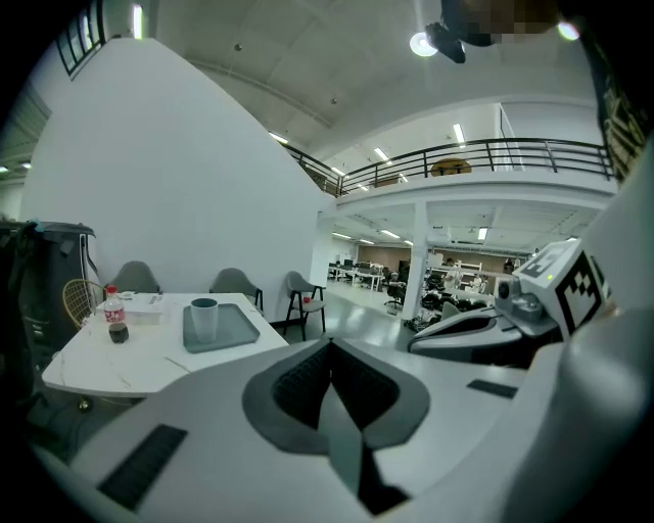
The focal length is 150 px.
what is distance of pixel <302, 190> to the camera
I'd estimate 77.6 inches.
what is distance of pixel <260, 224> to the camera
I'd estimate 65.4 inches.
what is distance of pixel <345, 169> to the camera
I'd estimate 258.4 inches.
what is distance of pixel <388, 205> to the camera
I'd estimate 125.5 inches.
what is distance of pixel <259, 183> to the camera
I'd estimate 62.2 inches.
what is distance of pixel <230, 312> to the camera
I'd estimate 23.9 inches.
